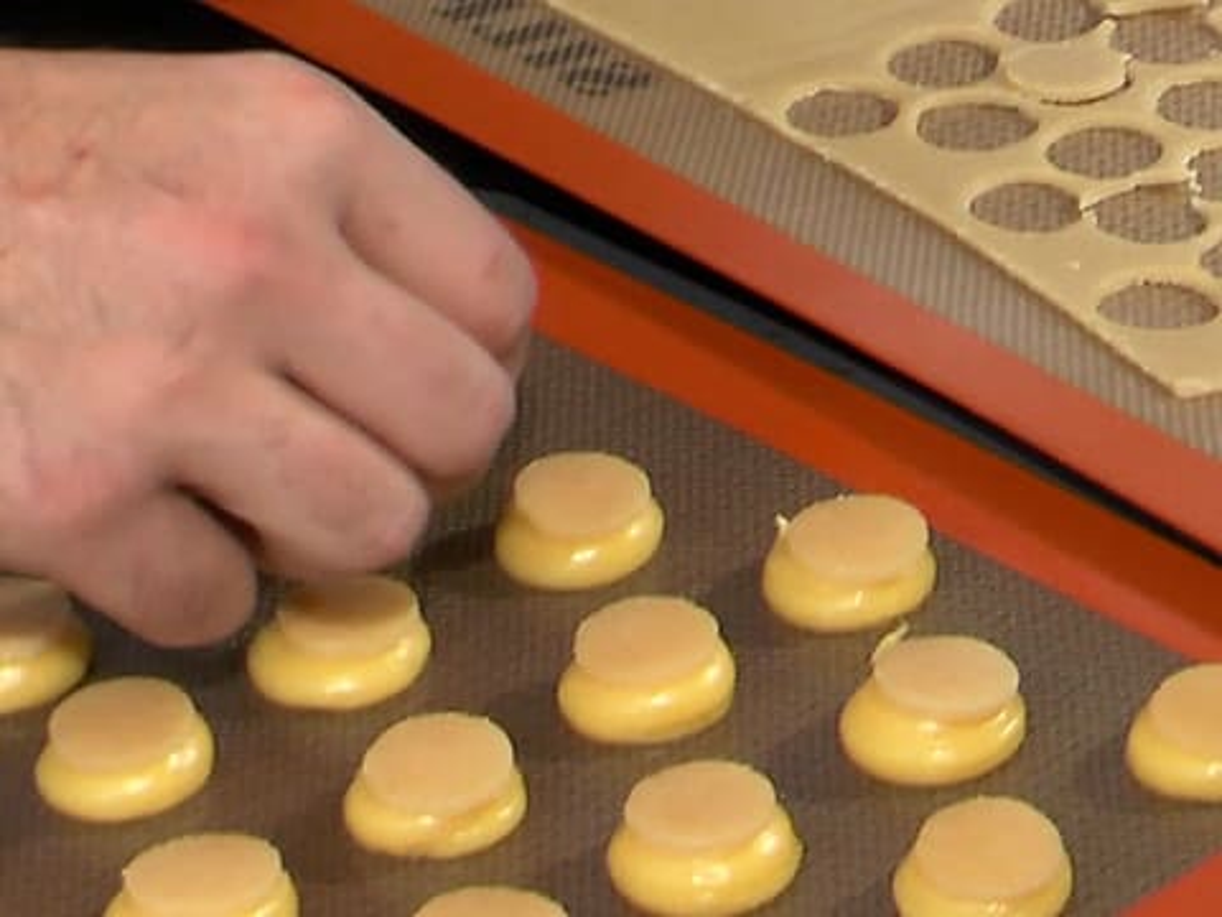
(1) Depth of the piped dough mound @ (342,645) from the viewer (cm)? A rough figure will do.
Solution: 87 centimeters
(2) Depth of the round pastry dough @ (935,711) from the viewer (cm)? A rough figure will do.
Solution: 84 centimeters
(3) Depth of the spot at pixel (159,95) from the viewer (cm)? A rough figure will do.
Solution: 84 centimeters
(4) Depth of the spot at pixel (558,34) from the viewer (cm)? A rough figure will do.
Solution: 110 centimeters
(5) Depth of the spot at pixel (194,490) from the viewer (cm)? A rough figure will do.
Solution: 83 centimeters
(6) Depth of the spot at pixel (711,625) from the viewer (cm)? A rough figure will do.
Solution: 87 centimeters
